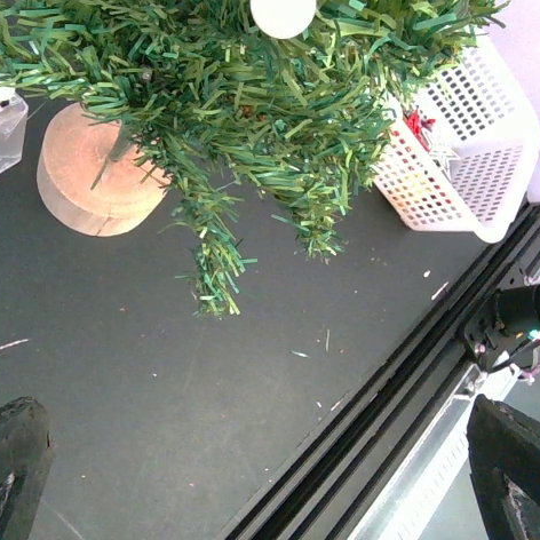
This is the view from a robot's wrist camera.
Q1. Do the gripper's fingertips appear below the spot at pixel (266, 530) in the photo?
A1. no

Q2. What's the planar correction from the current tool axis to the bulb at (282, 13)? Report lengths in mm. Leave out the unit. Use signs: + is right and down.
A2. (4, -80)

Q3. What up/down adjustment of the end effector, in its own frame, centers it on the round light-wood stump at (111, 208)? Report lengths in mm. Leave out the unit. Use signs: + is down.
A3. 30

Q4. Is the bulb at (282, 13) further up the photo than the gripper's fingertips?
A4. yes

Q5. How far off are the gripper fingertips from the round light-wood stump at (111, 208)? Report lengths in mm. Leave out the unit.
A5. 266

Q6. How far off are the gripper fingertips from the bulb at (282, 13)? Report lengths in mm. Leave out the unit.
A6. 96

